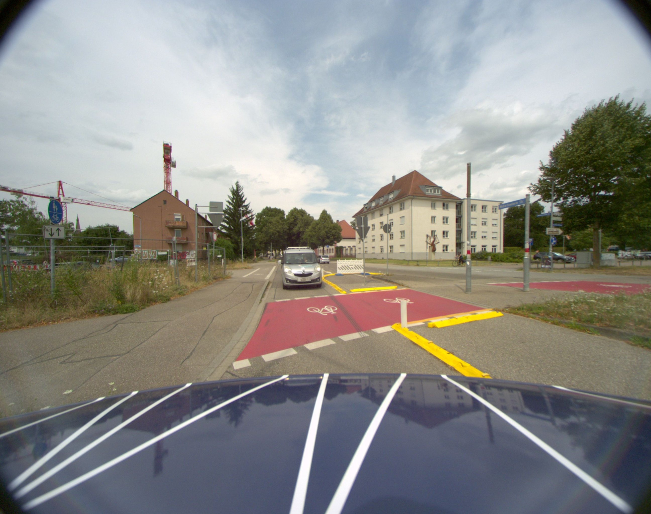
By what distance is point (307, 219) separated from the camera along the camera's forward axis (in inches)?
3014

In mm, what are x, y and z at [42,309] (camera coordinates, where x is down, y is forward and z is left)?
(1154, 5256, 6536)

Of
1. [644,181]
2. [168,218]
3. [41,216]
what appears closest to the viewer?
[644,181]

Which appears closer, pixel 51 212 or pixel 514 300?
pixel 514 300

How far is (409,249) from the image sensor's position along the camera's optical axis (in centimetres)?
4195

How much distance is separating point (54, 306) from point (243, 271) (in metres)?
19.5

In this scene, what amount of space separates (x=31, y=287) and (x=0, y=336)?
6.84 ft

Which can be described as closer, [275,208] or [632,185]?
[632,185]

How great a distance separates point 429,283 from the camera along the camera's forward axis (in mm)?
10724

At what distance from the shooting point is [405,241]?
141ft

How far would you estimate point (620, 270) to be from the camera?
52.5ft

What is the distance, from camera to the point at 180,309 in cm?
677

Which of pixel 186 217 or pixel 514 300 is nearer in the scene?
pixel 514 300

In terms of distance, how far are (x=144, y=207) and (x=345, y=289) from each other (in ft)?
146

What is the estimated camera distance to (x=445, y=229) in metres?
43.9

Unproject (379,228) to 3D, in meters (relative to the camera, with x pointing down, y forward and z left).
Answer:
(-7.17, 51.90, -11.93)

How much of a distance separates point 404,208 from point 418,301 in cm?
3920

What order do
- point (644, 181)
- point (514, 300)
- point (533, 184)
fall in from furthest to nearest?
point (533, 184), point (644, 181), point (514, 300)

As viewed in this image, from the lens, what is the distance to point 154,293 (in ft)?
24.5

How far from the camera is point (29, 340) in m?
4.36

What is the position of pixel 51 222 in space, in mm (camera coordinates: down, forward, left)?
(-7274, 44939, 54078)

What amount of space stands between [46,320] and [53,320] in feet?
0.35

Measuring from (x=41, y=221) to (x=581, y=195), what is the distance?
7832cm
